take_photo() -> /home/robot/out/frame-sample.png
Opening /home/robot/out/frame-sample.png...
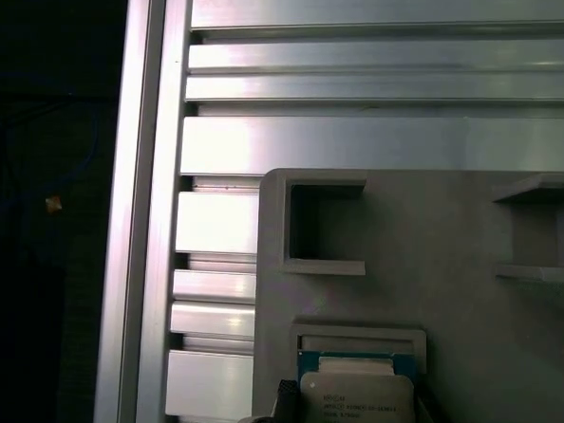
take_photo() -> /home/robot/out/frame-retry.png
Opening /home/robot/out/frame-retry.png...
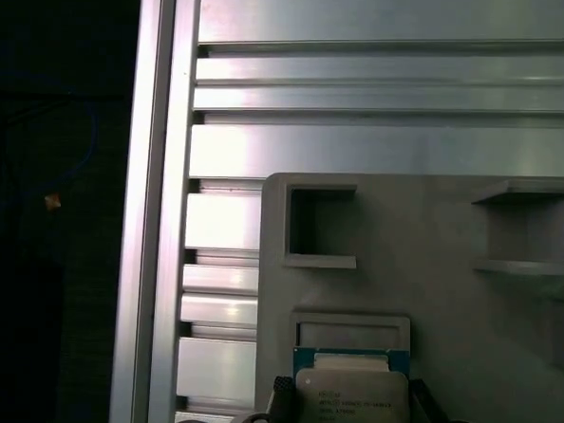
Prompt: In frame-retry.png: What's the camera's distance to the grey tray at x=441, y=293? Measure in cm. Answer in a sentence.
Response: The depth of the grey tray at x=441, y=293 is 18.5cm.

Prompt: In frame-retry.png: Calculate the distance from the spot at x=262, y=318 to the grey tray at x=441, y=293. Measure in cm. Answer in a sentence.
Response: The distance from the spot at x=262, y=318 to the grey tray at x=441, y=293 is 9.1cm.

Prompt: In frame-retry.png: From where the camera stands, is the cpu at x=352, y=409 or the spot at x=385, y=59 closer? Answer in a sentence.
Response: Looking at the cpu at x=352, y=409 and the spot at x=385, y=59, the camera sits closer to the cpu at x=352, y=409.

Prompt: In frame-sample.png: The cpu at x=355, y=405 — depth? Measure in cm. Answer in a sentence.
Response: From the lens, the cpu at x=355, y=405 is about 11.9cm away.

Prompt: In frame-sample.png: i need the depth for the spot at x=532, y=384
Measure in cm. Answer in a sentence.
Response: The distance from the camera to the spot at x=532, y=384 comes out to 15.9cm.

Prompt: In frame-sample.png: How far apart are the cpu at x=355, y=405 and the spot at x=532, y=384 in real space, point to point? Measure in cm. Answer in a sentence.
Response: A string stretched from the cpu at x=355, y=405 to the spot at x=532, y=384 would measure 9.5cm.

